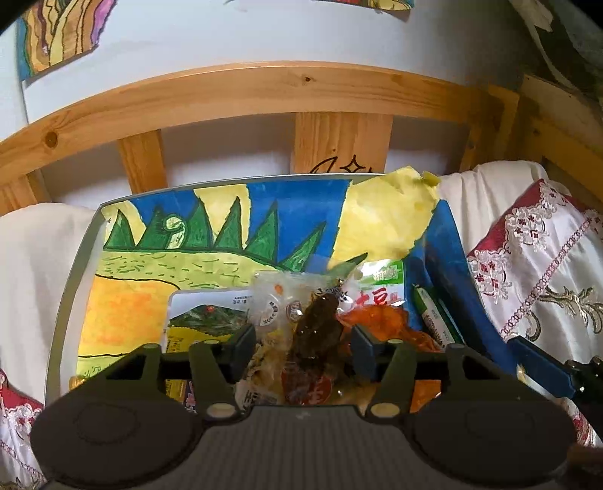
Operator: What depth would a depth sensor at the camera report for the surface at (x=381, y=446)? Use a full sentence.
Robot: The distance from the camera to the surface at (x=381, y=446) is 4.6 centimeters.
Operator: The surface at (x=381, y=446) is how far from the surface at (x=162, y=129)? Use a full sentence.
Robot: Measured point to point, the surface at (x=162, y=129) and the surface at (x=381, y=446) are 30.6 centimeters apart.
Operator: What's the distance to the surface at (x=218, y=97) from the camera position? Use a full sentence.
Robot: From where the picture was taken, the surface at (x=218, y=97) is about 22.3 centimeters away.
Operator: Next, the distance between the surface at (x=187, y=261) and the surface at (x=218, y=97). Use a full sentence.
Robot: Taking depth into account, the surface at (x=187, y=261) and the surface at (x=218, y=97) are 15.8 centimeters apart.
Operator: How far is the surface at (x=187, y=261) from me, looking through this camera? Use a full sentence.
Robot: The surface at (x=187, y=261) appears at a camera distance of 24.0 centimeters.
